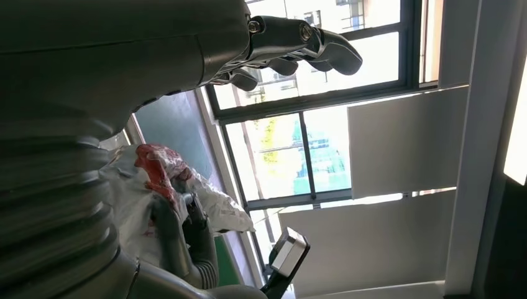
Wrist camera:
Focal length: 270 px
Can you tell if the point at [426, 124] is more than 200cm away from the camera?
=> yes
